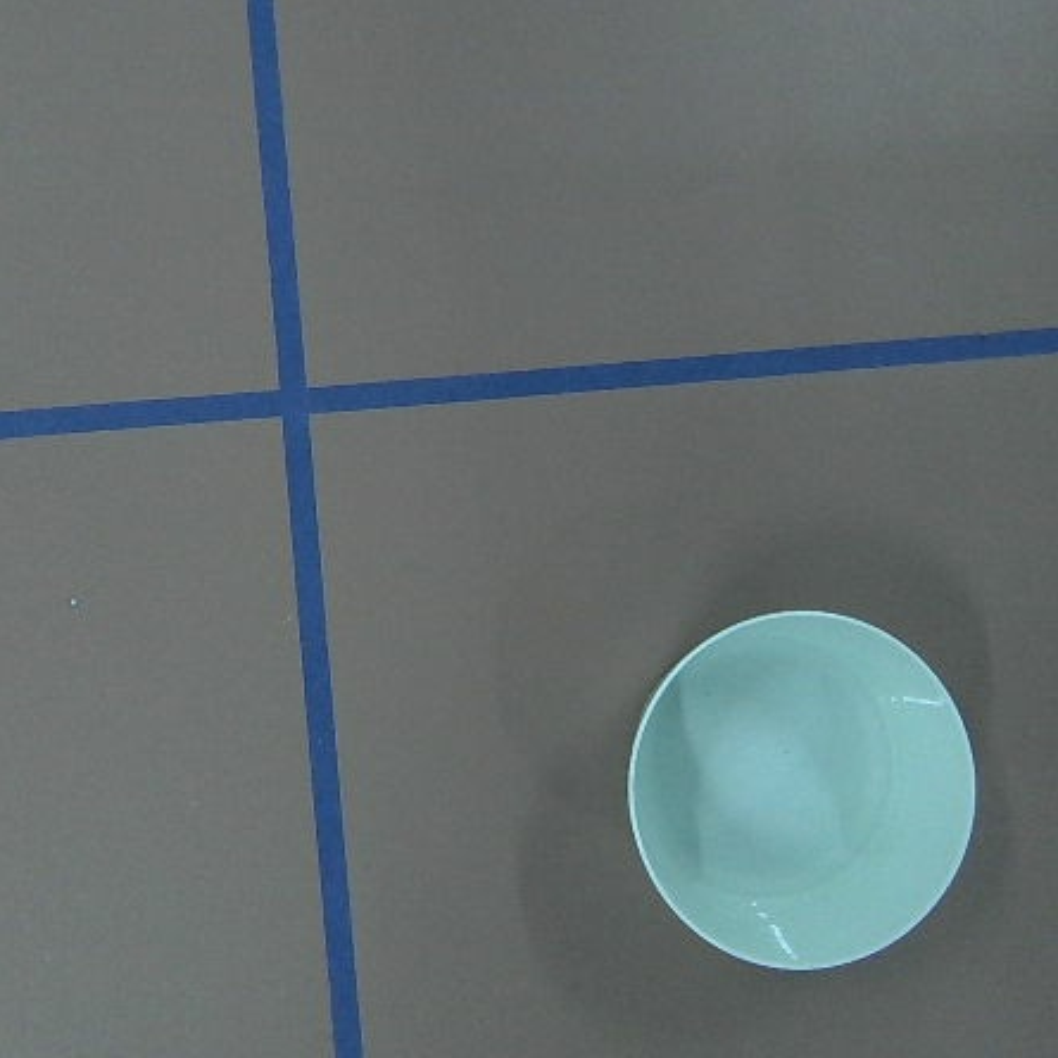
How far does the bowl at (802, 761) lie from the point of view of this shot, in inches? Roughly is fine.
16 inches
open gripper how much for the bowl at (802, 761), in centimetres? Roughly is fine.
12 centimetres
